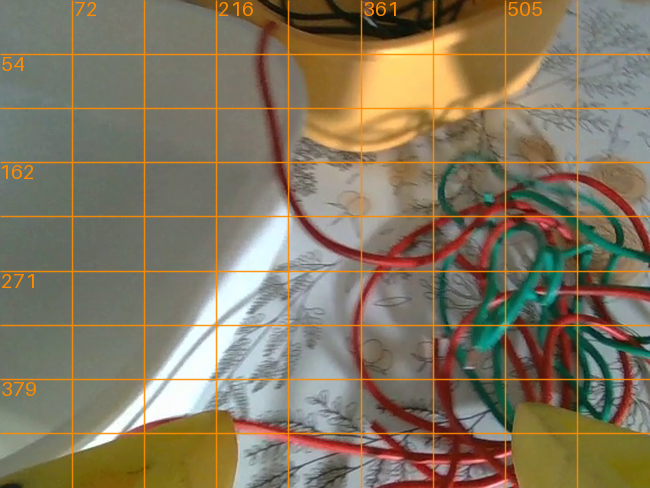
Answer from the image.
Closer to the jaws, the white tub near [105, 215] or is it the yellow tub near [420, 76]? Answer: yellow tub
